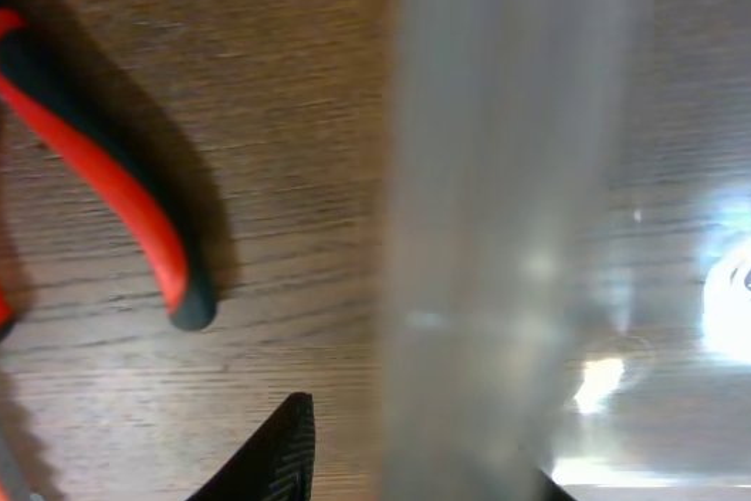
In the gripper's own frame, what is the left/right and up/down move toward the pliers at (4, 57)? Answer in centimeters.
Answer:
Left 8.1 centimeters, then up 6.7 centimeters
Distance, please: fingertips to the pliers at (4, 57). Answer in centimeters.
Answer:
About 11.1 centimeters
